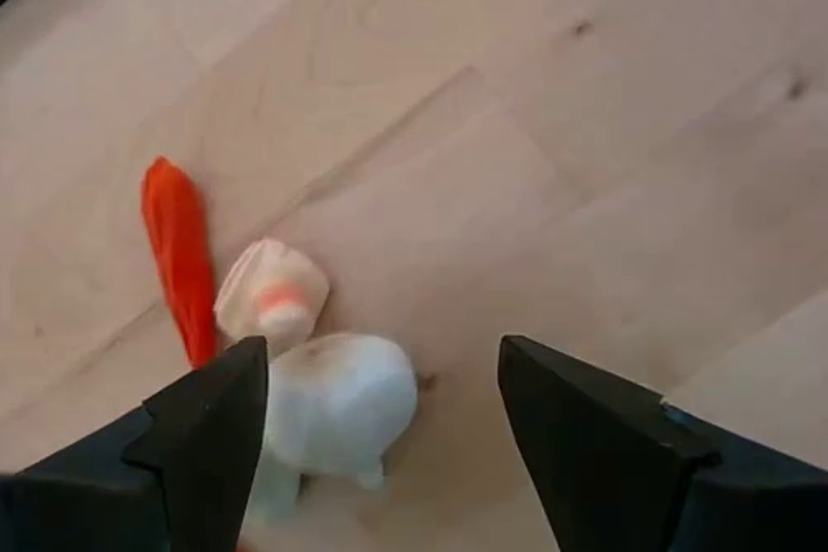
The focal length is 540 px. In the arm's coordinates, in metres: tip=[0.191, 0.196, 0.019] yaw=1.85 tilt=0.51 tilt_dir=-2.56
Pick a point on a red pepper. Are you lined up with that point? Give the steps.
Red pepper: at (180, 250)
Spot straight below the gripper: (390, 367)
Gap right in the image ~ -0.056 m
Gap up in the image ~ 0.031 m
Image right, in the arm's axes = (cos(yaw), sin(yaw)) = (cos(1.85), sin(1.85)) = (-0.276, 0.961)
Image up, in the arm's axes = (-sin(yaw), cos(yaw)) = (-0.961, -0.276)
Move = gap right * image right + gap up * image up = -0.056 * (-0.276, 0.961) + 0.031 * (-0.961, -0.276) = (-0.014, -0.062) m
Goal = tip + move = (0.191, 0.196) + (-0.014, -0.062) = (0.177, 0.134) m
Distance to move = sqrt((-0.014)**2 + (-0.062)**2) = 0.064 m
Lined up (within 0.02 m)? 0.064 >= 0.02, so no
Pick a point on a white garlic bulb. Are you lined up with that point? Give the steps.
White garlic bulb: at (339, 407)
Spot straight below the gripper: (390, 367)
Gap right in the image ~ -0.012 m
Gap up in the image ~ -0.009 m
Image right, in the arm's axes = (cos(yaw), sin(yaw)) = (cos(1.85), sin(1.85)) = (-0.276, 0.961)
Image up, in the arm's axes = (-sin(yaw), cos(yaw)) = (-0.961, -0.276)
Move = gap right * image right + gap up * image up = -0.012 * (-0.276, 0.961) + (-0.009) * (-0.961, -0.276) = (0.012, -0.009) m
Goal = tip + move = (0.191, 0.196) + (0.012, -0.009) = (0.203, 0.187) m
Distance to move = sqrt(0.012**2 + (-0.009)**2) = 0.015 m
Lined up (within 0.02 m)? 0.015 < 0.02, so yes
